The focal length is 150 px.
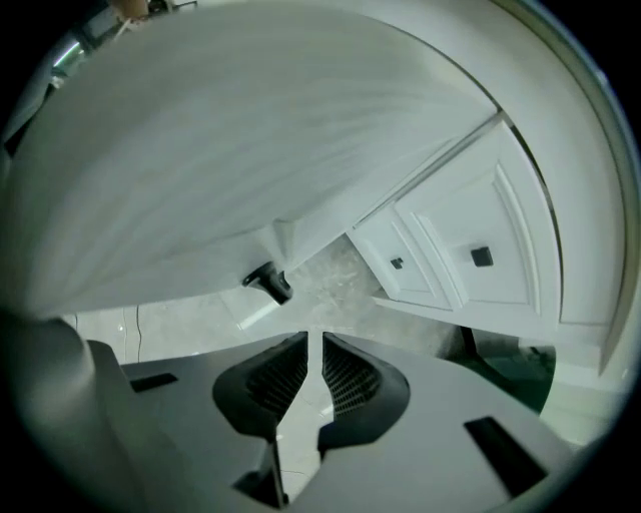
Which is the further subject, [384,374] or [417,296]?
[417,296]

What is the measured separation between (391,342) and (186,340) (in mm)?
975

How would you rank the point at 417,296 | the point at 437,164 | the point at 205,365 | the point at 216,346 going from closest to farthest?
the point at 205,365 < the point at 437,164 < the point at 417,296 < the point at 216,346

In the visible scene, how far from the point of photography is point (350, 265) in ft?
2.214

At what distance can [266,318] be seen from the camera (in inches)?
22.90

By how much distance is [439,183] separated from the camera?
164mm

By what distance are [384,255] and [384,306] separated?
338 mm

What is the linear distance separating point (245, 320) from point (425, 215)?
2.220ft

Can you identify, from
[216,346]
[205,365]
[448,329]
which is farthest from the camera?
[448,329]

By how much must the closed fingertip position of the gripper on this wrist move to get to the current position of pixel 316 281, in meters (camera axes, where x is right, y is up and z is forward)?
(0.004, -0.044, 0.532)

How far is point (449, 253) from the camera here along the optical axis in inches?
8.33

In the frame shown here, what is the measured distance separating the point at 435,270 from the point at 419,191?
0.162 m

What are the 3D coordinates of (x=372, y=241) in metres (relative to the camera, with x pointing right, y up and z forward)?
(0.163, 0.049, 0.436)

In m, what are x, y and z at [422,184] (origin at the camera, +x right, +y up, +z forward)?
(0.159, 0.112, 0.190)

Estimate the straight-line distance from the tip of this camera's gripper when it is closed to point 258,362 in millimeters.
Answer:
49

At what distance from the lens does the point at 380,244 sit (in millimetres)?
407

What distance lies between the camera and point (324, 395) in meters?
0.556

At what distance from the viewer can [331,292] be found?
25.19 inches

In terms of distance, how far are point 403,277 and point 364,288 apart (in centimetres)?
29.7

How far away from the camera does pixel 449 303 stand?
0.873 ft

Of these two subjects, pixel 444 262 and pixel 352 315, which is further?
pixel 352 315

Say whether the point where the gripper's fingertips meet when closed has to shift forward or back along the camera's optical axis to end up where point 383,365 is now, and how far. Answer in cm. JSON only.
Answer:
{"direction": "back", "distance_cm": 4.3}

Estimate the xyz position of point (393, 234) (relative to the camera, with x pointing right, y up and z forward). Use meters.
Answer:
(0.176, 0.055, 0.330)

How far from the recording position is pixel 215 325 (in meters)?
0.545

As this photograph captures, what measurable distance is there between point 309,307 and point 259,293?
21.6cm

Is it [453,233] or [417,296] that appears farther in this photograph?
[417,296]

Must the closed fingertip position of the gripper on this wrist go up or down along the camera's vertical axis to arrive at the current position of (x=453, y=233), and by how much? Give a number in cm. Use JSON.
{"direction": "up", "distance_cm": 9.1}
